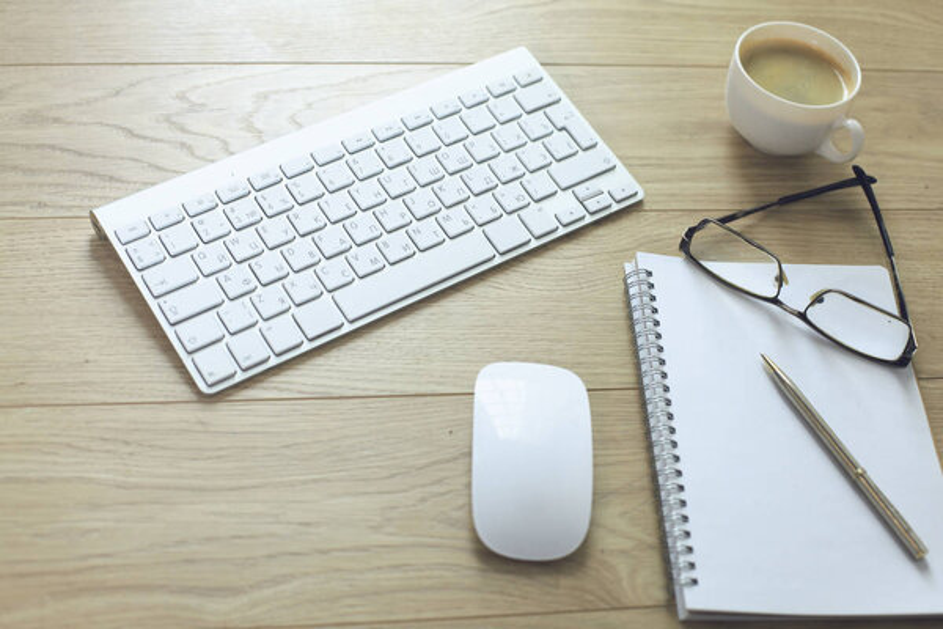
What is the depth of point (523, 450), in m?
0.584
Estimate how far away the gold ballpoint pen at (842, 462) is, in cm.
63.4
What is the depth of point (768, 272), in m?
0.727
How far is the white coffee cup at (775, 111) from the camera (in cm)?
79.1
